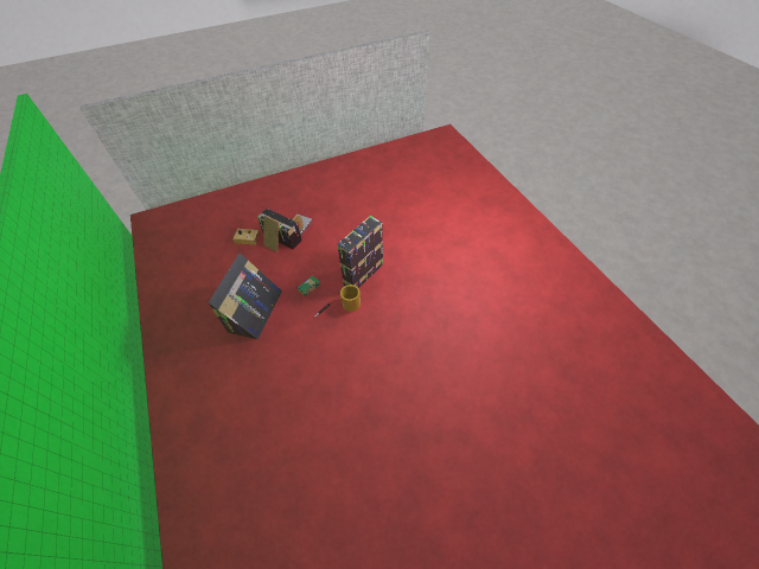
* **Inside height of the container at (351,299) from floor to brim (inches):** 1.7
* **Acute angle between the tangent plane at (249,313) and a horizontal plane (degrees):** 58
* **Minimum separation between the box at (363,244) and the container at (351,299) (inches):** 0.5
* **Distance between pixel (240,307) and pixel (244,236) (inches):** 11.7
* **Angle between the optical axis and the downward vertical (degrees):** 37
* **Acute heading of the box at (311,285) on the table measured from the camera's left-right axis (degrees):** 46
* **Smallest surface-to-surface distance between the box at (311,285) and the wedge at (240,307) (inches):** 1.7
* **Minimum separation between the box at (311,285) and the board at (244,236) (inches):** 8.8
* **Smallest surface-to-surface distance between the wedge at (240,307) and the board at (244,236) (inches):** 5.9
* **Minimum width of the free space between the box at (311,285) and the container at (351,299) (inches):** 3.4
